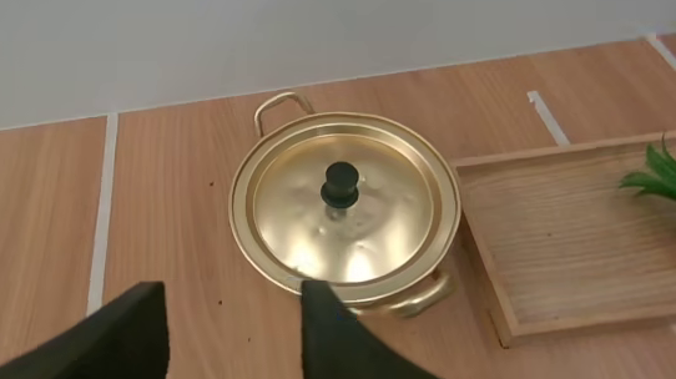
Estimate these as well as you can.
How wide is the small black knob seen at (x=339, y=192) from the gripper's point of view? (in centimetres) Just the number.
2.2

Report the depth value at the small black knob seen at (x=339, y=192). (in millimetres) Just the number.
339

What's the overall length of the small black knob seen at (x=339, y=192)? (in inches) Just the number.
1.3

